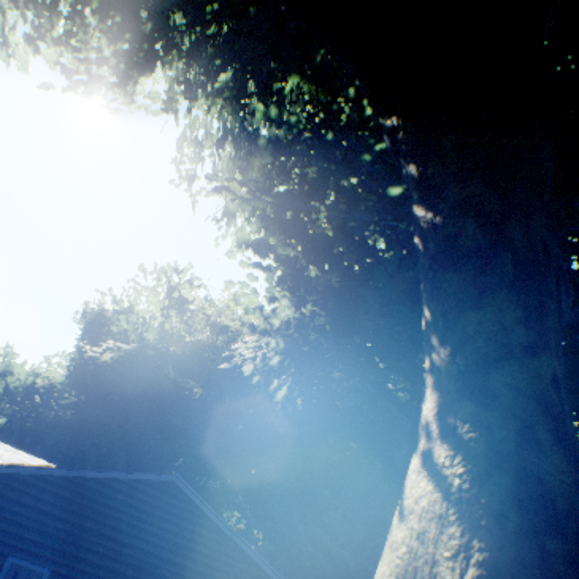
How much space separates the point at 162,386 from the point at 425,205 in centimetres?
2076

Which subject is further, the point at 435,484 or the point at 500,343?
the point at 500,343

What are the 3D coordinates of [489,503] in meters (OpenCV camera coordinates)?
(2.26, 2.48, 5.89)

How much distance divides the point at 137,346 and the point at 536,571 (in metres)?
23.7

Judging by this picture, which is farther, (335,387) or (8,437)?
(8,437)

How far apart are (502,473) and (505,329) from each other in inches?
85.7

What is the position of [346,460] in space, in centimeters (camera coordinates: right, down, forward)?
(237, 735, 2124)

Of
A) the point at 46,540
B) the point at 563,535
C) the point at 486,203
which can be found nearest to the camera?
the point at 563,535

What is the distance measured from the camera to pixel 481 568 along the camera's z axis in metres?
5.41

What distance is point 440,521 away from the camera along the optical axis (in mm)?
6138

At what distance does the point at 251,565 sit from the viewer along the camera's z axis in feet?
44.2

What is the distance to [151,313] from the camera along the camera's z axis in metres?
29.4

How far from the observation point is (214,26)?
1590cm

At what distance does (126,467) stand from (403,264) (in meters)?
19.3

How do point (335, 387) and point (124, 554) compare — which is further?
point (335, 387)

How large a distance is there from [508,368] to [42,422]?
24784 millimetres

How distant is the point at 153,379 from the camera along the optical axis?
27.3 metres

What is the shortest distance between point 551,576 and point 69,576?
33.2 ft

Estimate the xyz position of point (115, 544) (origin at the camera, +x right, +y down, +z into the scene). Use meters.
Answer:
(-4.34, 6.39, 11.41)

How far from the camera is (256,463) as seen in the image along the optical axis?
1057 inches

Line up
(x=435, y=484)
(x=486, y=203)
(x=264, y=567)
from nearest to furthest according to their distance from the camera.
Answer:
(x=435, y=484), (x=486, y=203), (x=264, y=567)

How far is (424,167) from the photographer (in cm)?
1010

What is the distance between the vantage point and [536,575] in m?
5.32
